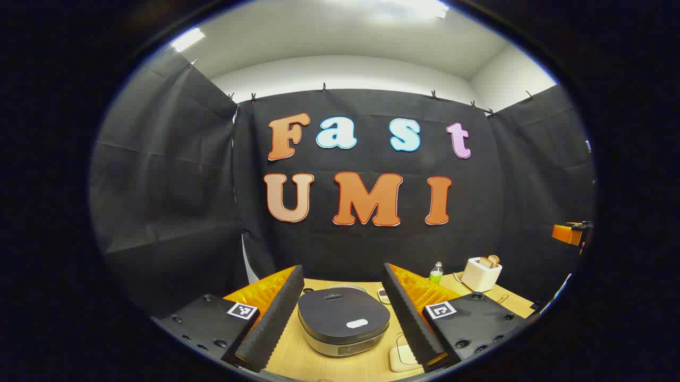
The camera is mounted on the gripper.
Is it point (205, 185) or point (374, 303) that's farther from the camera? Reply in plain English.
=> Point (205, 185) sits farther back.
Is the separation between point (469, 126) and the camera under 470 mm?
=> no
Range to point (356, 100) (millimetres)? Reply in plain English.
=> It's roughly 932 mm from the lens.
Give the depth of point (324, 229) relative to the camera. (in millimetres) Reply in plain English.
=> It's 925 mm away.
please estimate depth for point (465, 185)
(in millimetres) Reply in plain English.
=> Point (465, 185) sits about 853 mm away.
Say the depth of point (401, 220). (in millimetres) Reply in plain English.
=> Somewhere near 885 mm.
